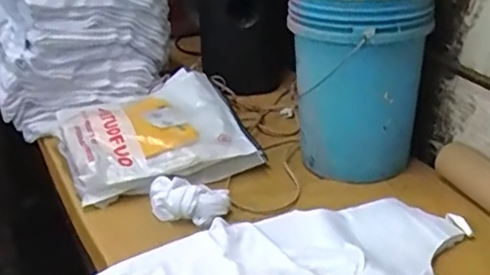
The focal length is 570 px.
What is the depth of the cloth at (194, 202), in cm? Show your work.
Endpoints: (149, 195), (230, 208)
Real size ≈ 16.4 cm
Size in pixels = √((230 − 149)² + (208 − 195)²) = 82 px
Depth = focal length × real size ÷ size in pixels = 570 × 16.4 ÷ 82 = 114.0 cm
